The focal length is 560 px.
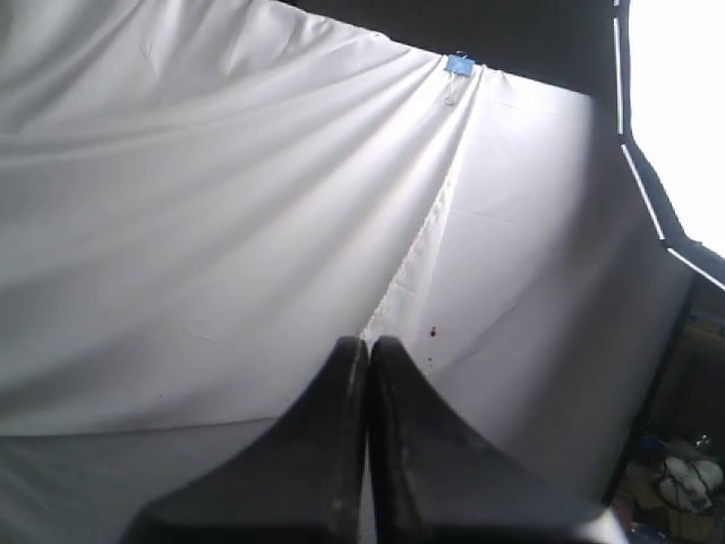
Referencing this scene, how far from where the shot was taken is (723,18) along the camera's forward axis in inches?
30.87

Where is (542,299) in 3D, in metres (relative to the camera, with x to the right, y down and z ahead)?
(0.365, 0.103, 1.132)

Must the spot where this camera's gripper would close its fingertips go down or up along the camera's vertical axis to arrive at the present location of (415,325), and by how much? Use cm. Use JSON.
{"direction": "down", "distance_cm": 12.4}

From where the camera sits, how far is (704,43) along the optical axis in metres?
0.819

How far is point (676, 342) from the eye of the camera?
1124 millimetres

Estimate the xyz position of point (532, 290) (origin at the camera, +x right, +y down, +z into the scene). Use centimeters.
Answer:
(34.6, 8.5, 113.0)

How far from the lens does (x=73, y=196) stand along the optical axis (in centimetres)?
112.6

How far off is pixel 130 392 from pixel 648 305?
1.084 metres

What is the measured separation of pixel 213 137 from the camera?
1.094 metres

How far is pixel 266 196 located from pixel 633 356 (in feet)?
2.630

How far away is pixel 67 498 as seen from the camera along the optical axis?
125.7 cm

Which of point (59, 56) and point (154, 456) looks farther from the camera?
point (154, 456)

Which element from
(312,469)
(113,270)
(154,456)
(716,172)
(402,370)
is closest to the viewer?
(312,469)

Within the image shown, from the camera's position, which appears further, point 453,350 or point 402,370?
point 453,350

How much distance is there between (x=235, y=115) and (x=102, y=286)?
45.1cm

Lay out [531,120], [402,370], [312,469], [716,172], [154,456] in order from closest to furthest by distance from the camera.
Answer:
[312,469] → [402,370] → [716,172] → [531,120] → [154,456]

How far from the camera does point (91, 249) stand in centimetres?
114.7

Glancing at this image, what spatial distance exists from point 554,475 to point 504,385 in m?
0.220

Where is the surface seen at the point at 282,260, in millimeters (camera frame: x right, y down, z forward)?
(-161, 23, 1135)

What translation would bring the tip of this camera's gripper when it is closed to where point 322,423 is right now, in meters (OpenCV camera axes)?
(-0.007, -0.009, -0.041)

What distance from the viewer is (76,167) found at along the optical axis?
3.655ft

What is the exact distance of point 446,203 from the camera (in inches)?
43.03

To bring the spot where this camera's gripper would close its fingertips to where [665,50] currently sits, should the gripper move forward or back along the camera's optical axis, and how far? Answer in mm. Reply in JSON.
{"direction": "forward", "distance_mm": 774}

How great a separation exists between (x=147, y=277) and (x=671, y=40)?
1038 millimetres

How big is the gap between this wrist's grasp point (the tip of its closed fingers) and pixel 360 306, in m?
1.028

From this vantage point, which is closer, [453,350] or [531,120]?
[531,120]

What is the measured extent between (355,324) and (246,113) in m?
0.473
